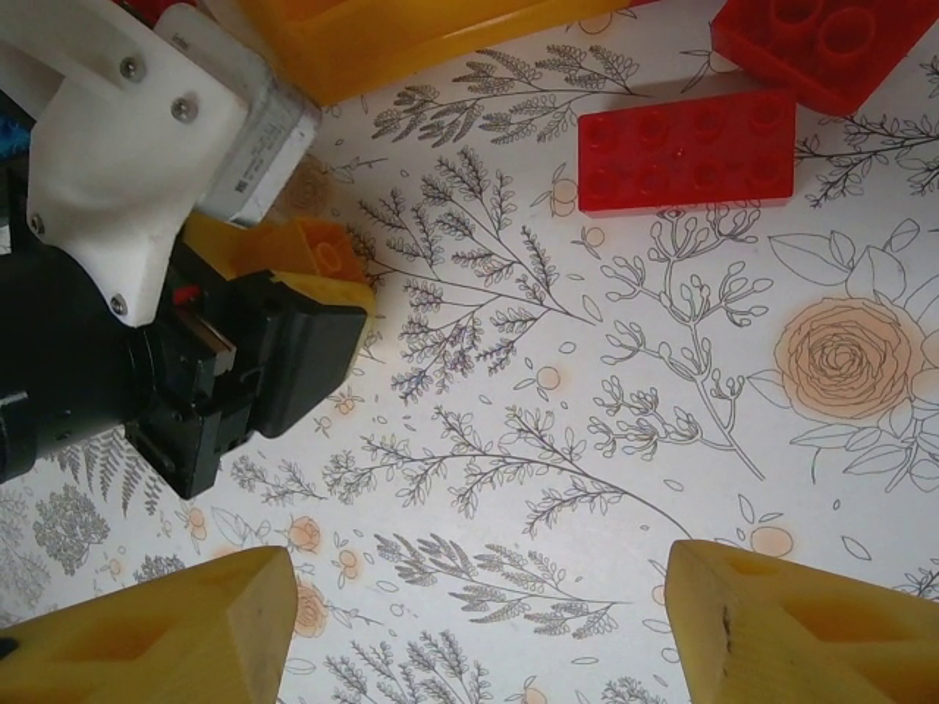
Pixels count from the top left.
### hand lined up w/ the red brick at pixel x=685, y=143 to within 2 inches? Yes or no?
no

